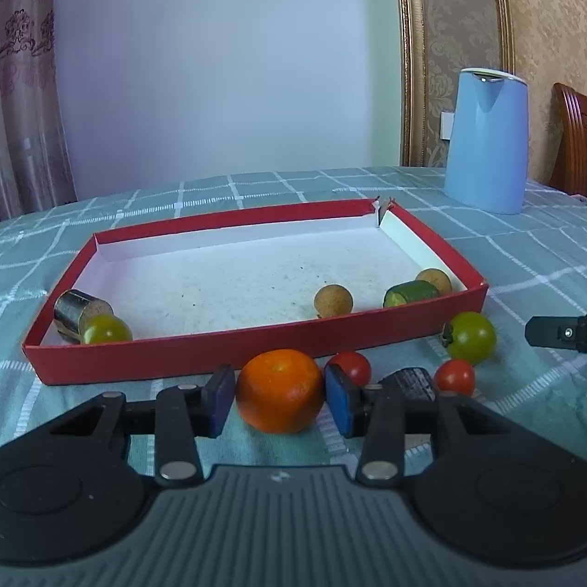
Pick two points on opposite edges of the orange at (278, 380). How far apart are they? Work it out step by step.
Physical size ≈ 3.8 cm
Opposite edges: (277, 349), (281, 434)
Size in the image = √((281 − 277)² + (434 − 349)²) = 85 px
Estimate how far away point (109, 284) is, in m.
0.284
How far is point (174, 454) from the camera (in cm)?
6.6
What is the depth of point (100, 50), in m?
0.865
